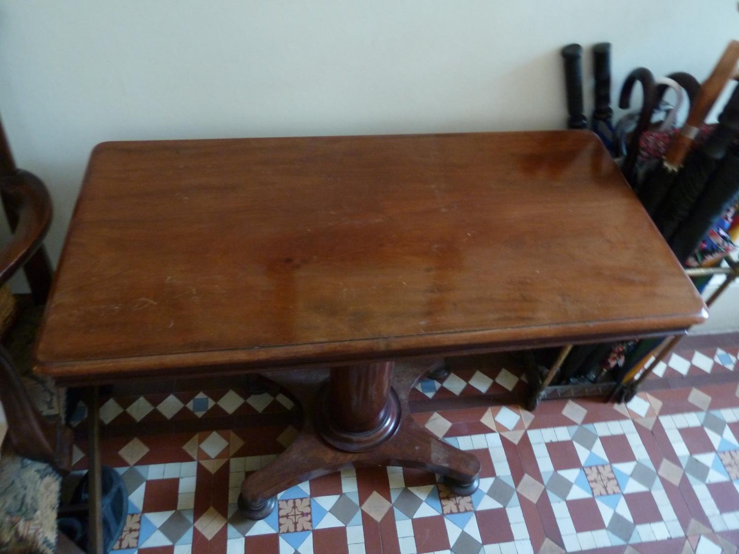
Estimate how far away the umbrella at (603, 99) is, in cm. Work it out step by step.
Endpoints: (602, 42), (608, 150)
Physical size ≈ 26.4 cm
Size in pixels = sqrt((608 - 602)^2 + (150 - 42)^2) = 108 px
Focal length ≈ 530 px
Depth = focal length * physical size / size in pixels = 530 * 26.4 / 108 = 129.6 cm
